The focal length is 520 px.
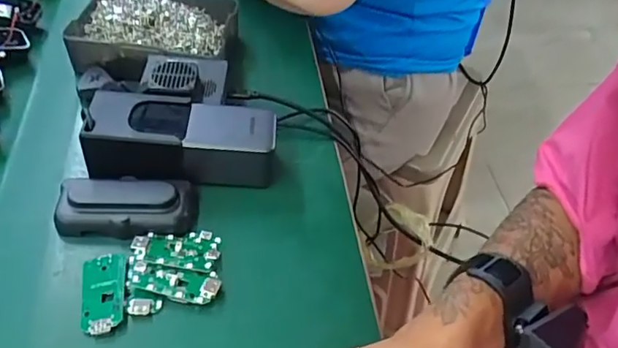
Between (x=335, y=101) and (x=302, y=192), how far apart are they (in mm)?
293

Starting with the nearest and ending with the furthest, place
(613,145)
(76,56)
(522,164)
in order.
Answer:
(613,145) < (76,56) < (522,164)

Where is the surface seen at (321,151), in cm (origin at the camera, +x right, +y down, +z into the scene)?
(1.2, -2.1, 50.5)

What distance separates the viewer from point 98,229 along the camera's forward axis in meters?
0.41

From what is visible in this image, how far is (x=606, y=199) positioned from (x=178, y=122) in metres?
0.33

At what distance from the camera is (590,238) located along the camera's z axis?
1.203 ft

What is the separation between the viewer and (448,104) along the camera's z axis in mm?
804

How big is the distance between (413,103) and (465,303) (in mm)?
459

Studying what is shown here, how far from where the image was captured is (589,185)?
0.35m

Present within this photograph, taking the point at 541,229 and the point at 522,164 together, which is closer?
the point at 541,229

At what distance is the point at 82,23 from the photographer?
0.55m

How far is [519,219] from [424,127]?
1.343 ft

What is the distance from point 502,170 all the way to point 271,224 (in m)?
1.51

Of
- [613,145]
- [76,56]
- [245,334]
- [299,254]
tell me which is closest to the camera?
[613,145]

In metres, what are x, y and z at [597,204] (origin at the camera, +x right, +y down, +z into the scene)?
(0.195, 0.021, 0.354)

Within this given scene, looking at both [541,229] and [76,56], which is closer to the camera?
[541,229]

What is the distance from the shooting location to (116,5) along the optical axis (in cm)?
58.6

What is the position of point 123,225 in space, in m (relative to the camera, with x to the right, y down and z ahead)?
(-0.147, 0.041, 0.415)

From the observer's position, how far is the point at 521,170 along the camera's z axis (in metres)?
1.80

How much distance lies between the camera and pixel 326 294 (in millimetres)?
397

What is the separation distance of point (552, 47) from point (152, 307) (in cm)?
184.0

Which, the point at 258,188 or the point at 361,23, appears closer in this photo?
the point at 258,188

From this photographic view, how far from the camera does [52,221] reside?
424 millimetres
